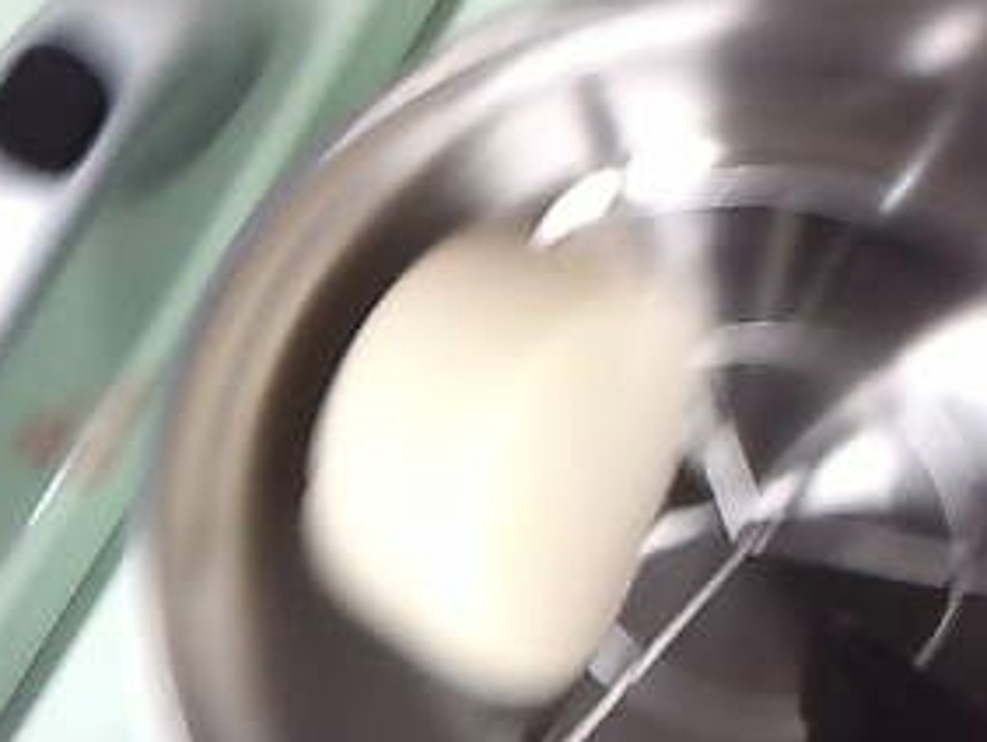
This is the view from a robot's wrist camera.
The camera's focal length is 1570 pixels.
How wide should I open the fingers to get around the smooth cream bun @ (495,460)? About 4.7 cm.
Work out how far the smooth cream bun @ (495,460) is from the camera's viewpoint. About 20.3 cm.
